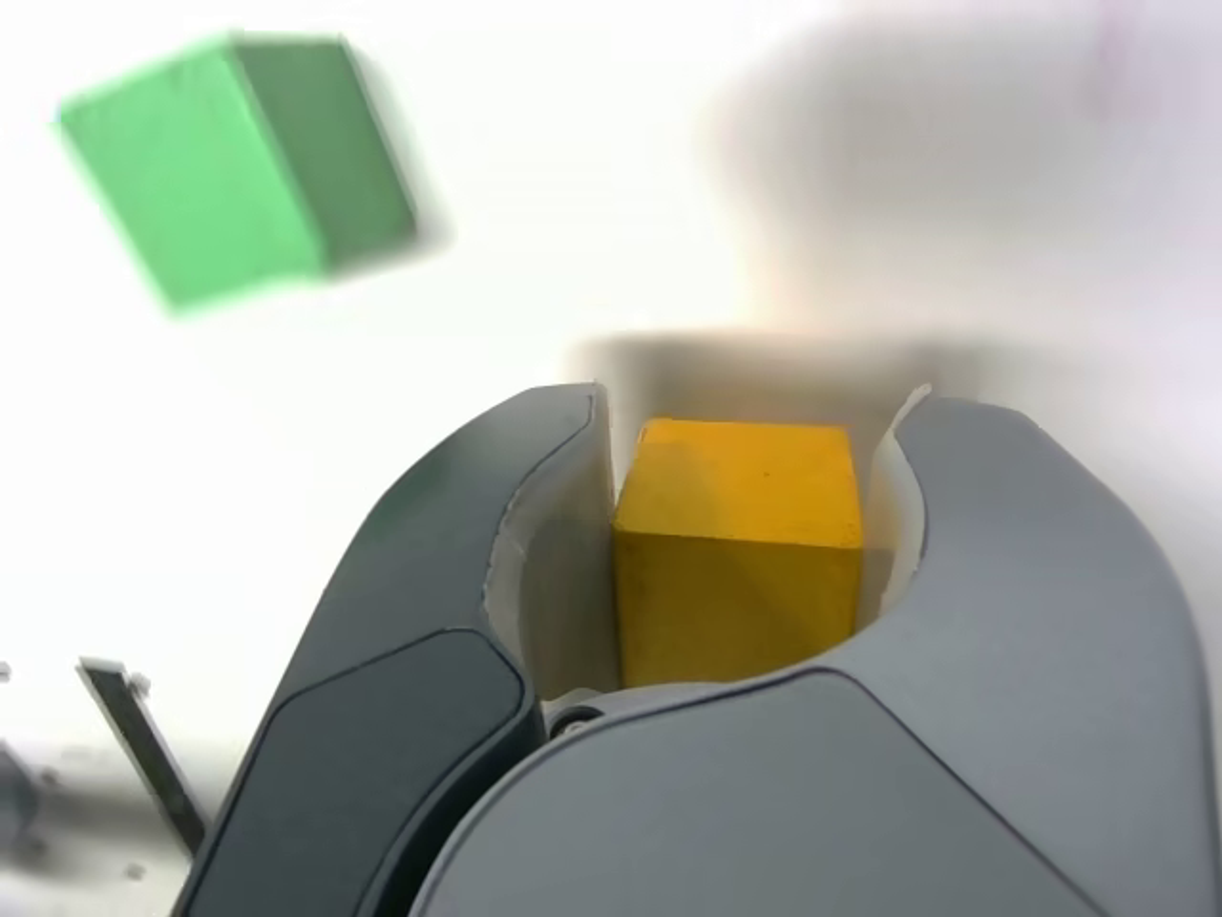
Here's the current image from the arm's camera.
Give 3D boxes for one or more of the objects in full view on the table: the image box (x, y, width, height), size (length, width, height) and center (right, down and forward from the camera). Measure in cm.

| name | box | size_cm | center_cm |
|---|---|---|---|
| green cube | [59, 36, 357, 272] | [4.0, 3.8, 4.1] | [-6.9, -5.7, 14.7] |

